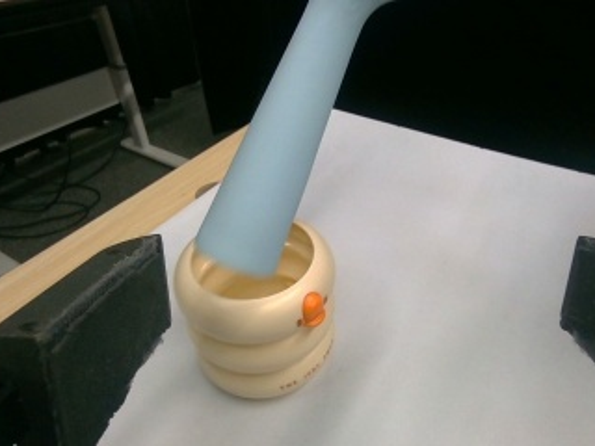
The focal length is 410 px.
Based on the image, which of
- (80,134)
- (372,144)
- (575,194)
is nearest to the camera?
(575,194)

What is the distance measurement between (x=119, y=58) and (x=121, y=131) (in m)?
0.48

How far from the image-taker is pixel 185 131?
2.08 metres

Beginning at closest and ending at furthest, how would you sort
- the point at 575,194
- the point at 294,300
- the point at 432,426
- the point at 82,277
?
the point at 82,277 → the point at 294,300 → the point at 432,426 → the point at 575,194

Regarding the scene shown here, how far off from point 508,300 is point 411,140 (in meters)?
0.29

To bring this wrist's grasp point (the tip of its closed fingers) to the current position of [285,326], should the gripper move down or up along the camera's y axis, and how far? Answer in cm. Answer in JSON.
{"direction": "down", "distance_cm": 5.3}

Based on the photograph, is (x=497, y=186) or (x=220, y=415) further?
(x=497, y=186)

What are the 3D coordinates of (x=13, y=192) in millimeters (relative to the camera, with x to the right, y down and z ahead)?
(-1133, -123, 1704)

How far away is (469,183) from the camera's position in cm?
48.2

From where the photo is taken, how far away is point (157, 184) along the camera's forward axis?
54.1 centimetres

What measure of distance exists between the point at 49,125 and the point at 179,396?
162.9 centimetres

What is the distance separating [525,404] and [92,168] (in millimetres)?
1923

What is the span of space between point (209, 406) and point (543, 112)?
739 millimetres

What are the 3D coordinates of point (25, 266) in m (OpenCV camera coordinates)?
(-0.278, 0.045, 0.434)

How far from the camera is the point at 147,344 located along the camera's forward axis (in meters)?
0.08

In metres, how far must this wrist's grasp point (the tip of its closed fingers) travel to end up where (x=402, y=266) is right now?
0.28

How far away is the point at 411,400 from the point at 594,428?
0.406 ft

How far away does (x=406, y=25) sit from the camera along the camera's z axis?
78.9 cm

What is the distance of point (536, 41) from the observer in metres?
0.66

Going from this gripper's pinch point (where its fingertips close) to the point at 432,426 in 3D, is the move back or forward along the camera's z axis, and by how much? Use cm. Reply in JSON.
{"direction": "forward", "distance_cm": 15.5}

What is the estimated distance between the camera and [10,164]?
1813 mm

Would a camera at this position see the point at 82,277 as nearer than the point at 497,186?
Yes

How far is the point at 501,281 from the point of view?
0.36m

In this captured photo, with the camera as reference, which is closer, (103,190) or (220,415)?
(220,415)

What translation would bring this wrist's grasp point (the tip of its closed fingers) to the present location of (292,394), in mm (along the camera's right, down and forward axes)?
(-21, 117, 179)

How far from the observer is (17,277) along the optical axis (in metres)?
0.42

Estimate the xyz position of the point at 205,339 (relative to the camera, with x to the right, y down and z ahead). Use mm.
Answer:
(-56, 72, 253)
